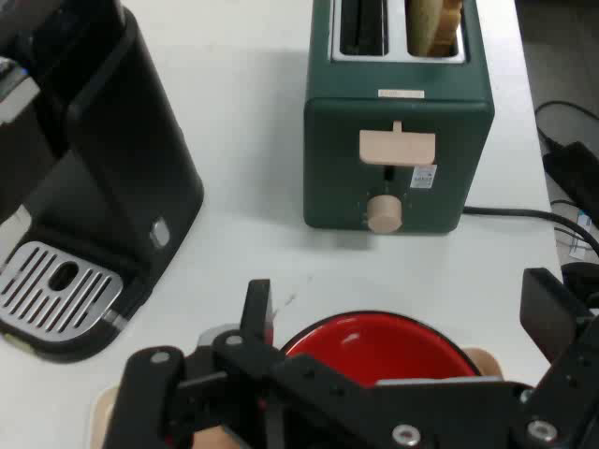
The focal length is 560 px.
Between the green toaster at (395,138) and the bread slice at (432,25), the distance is 9.9 centimeters.
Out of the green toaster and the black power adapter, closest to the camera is the green toaster.
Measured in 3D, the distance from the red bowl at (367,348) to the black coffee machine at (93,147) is 22.4 centimeters.
